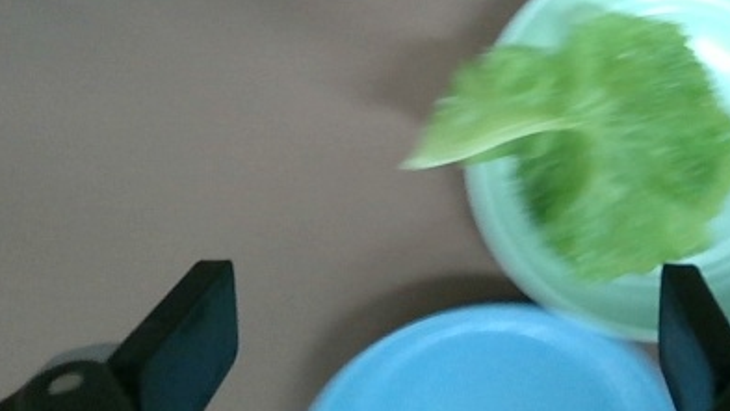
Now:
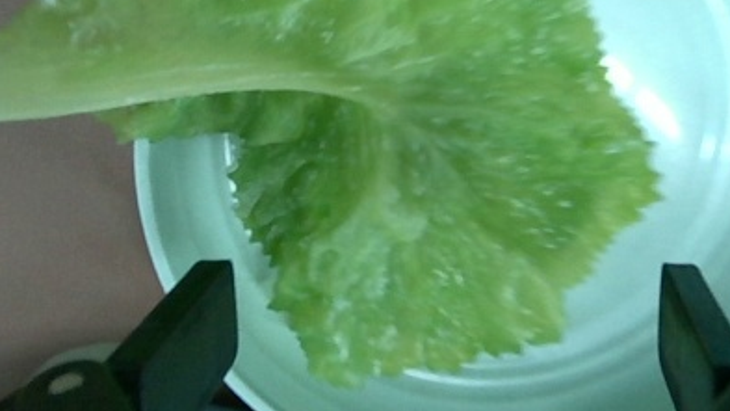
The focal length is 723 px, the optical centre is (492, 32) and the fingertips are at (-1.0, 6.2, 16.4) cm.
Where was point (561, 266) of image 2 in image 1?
[701, 208]
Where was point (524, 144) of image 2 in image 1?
[670, 141]
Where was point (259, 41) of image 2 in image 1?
[528, 107]
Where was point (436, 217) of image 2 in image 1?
[627, 188]
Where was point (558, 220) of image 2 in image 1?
[695, 182]
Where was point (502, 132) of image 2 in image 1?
[657, 136]
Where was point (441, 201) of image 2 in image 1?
[628, 179]
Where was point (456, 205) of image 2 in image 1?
[637, 180]
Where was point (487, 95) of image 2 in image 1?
[647, 116]
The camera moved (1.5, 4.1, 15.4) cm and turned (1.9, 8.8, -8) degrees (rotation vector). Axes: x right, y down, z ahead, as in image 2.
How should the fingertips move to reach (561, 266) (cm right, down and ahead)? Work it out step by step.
In image 1: (701, 208)
Lens distortion: small
Corrected for the turn = (701, 208) rotated by (-1.9, -8.8, 8) degrees = (559, 247)
Disparity in y = 247 − 266 = -19 px
Pixels from centre = 247 − 32 = 215 px
Depth = (focal length × move down − pixels from centre × move ahead) / disparity = (723 × 4.1 − 215 × 15.4) / (-19) = (2964.3 − 3311) / (-19) = -346.7 / (-19) = 18.2 cm
Right of the camera = (x − centre x) × depth / focal length = (561 − 492) × 18.2 / 723 = 1.7 cm
Down from the camera = (y − centre y) × depth / focal length = (266 − 32) × 18.2 / 723 = 5.9 cm
Offset = (right, down, depth) − fingertips = (1.7, 5.9, 18.2) − (-1.0, 6.2, 16.4) = (2.7, -0.3, 1.8) cm
Between the fingers? no
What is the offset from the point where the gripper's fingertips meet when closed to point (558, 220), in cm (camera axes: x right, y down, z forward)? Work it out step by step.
In image 1: (695, 182)
Lens distortion: small
Corrected for the turn = (695, 182) rotated by (-1.9, -8.8, 8) degrees = (557, 221)
Disparity in x = 557 − 558 = -1 px, too small to triangulate
Depth by eye ≈ 19.2 cm
Right of the camera = (x − centre x) × depth / focal length = (558 − 492) × 19.2 / 723 = 1.8 cm
Down from the camera = (y − centre y) × depth / focal length = (220 − 32) × 19.2 / 723 = 5.0 cm
Offset = (right, down, depth) − fingertips = (1.8, 5.0, 19.2) − (-1.0, 6.2, 16.4) = (2.8, -1.2, 2.8) cm
Between the fingers? no
